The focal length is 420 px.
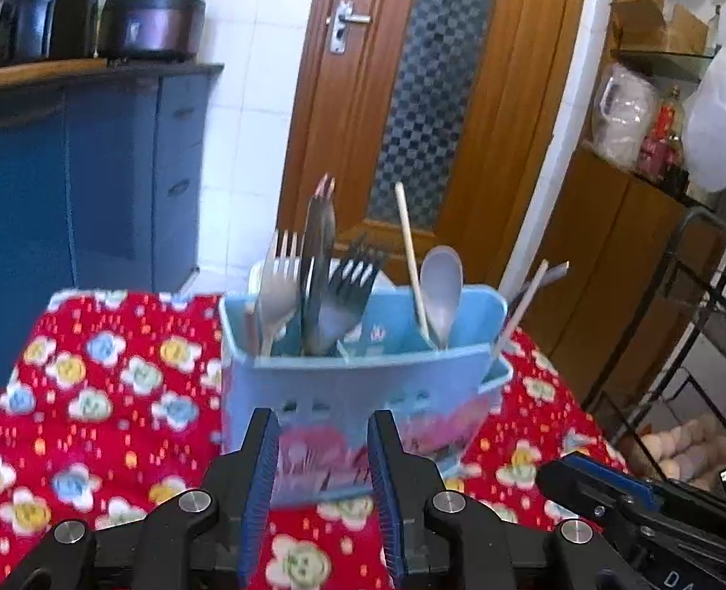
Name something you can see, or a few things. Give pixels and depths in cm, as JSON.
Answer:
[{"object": "tabletop", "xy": [76, 390], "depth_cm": 29.4}, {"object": "pale spoon", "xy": [440, 289], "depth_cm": 27.4}, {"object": "blue utensil caddy", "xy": [362, 383], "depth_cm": 20.9}]

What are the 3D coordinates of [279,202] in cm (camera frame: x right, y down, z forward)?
(-28.8, -32.4, 142.7)

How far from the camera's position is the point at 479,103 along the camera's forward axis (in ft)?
4.15

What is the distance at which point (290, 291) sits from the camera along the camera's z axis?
0.757 ft

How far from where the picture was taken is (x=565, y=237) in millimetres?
1205

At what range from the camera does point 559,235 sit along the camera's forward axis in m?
1.25

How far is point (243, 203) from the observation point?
4.752ft

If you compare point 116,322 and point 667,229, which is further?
point 667,229

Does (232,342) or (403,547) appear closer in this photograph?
(403,547)

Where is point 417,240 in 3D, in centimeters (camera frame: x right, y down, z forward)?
(19.6, -19.5, 150.4)

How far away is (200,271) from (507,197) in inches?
46.84

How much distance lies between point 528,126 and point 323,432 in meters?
1.40

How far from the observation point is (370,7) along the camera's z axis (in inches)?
43.14

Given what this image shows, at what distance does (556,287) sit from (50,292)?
1.32m

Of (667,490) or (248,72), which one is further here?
(248,72)

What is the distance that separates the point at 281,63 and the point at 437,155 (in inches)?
23.62

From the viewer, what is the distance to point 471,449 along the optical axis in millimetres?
353

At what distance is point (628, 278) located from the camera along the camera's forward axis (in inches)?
34.97
